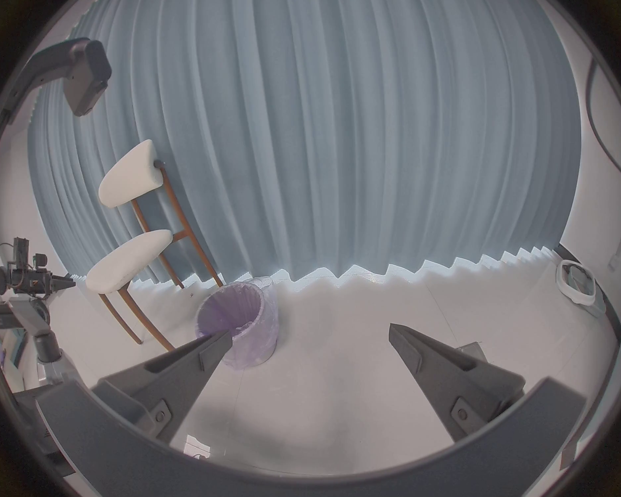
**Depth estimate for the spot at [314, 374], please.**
49.9 cm

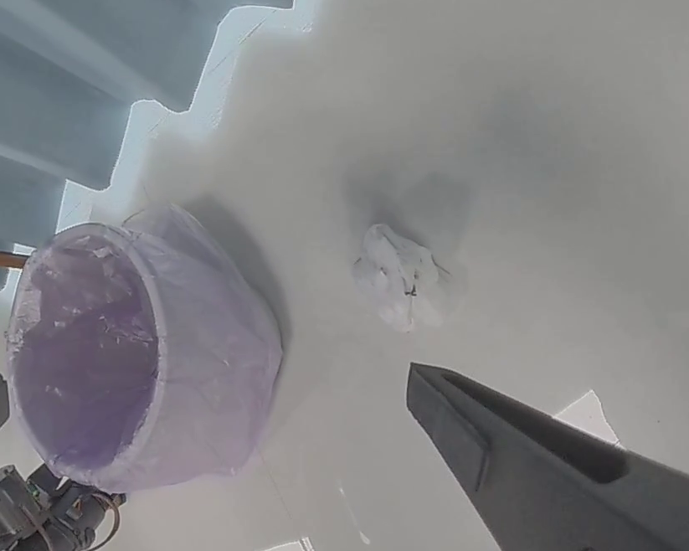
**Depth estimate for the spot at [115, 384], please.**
46.6 cm

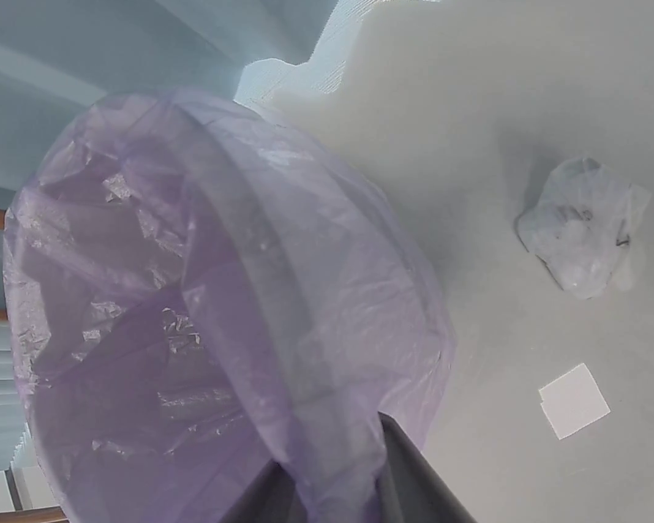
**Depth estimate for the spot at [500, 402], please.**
27.1 cm

